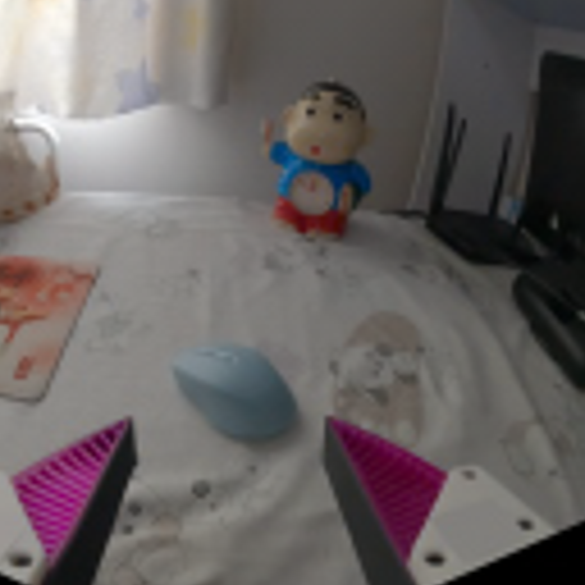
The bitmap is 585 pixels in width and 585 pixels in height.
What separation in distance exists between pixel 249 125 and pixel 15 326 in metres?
0.632

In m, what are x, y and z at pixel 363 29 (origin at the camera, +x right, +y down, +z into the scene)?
(0.168, -0.538, 0.694)

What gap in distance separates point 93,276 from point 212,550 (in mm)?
315

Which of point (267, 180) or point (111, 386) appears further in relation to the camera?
point (267, 180)

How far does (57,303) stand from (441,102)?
0.820 m

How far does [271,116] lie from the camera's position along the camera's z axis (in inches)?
30.58

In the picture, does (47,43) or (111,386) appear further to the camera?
(47,43)

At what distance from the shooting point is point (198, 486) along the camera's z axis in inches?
9.14

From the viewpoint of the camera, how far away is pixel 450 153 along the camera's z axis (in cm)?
62.7

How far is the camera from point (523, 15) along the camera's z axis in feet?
2.083

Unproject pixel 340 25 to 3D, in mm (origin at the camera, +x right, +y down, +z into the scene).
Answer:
(119, -542, 685)

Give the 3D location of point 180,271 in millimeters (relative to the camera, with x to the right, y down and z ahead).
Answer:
(-125, -23, 438)

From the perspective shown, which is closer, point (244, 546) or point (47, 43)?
point (244, 546)

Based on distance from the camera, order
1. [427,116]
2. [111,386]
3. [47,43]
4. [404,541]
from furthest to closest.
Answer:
[427,116] > [47,43] > [111,386] > [404,541]

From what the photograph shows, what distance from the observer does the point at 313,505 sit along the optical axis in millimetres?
238

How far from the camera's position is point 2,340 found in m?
0.287

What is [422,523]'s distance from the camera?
0.279 ft

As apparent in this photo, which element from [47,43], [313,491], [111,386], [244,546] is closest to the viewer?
[244,546]

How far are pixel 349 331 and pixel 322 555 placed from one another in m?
0.235

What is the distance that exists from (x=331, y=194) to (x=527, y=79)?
690 mm

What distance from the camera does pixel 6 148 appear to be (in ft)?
1.389

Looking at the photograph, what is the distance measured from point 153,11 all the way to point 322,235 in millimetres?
538

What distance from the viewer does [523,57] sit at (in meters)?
0.708
